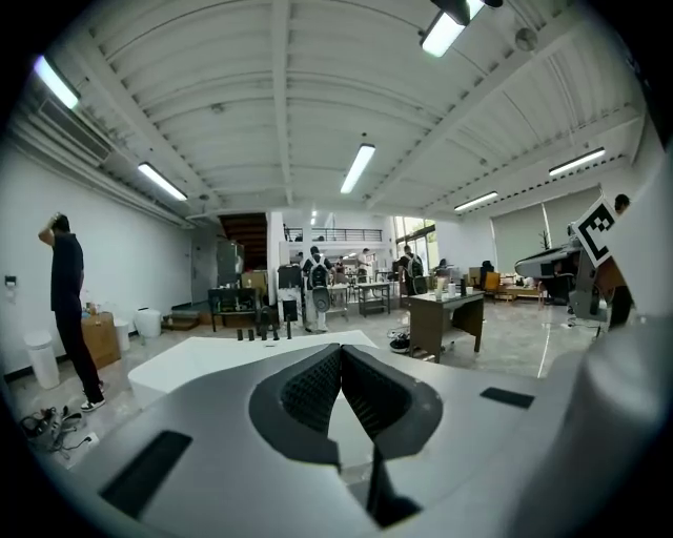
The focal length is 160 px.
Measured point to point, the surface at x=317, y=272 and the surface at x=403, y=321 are 200.6cm apart.
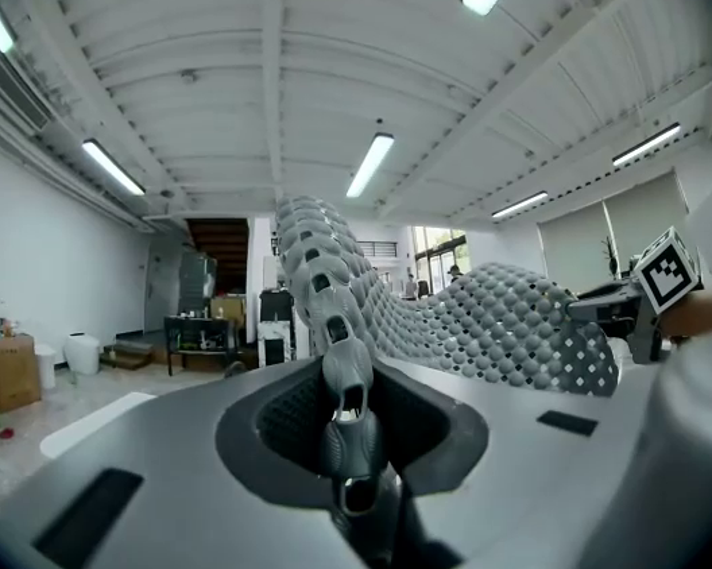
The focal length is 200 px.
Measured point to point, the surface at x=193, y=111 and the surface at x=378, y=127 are 186.7cm apart.
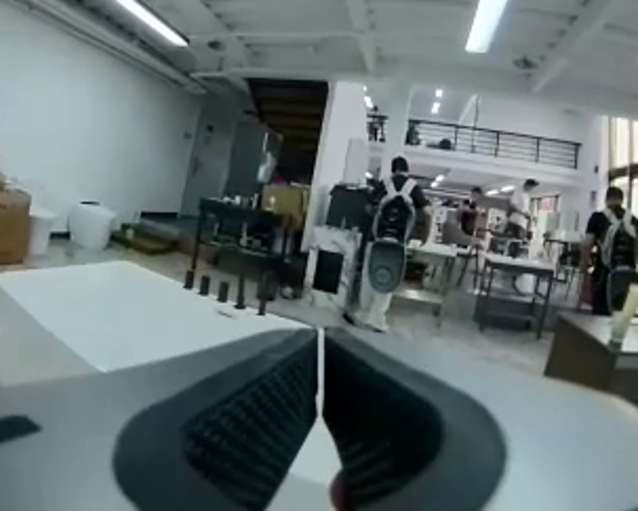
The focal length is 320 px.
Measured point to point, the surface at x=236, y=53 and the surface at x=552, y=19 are 346.9cm apart.
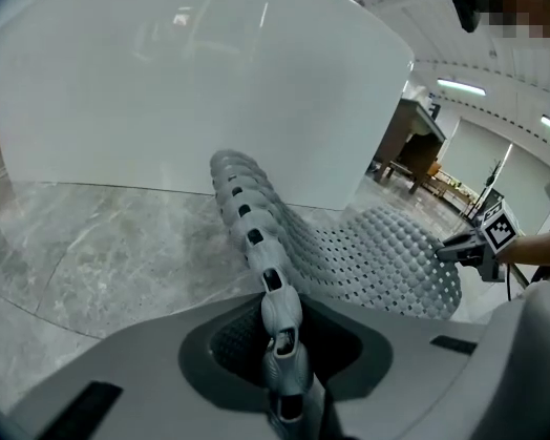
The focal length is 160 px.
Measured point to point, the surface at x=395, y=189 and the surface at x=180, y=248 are 171.5cm apart.
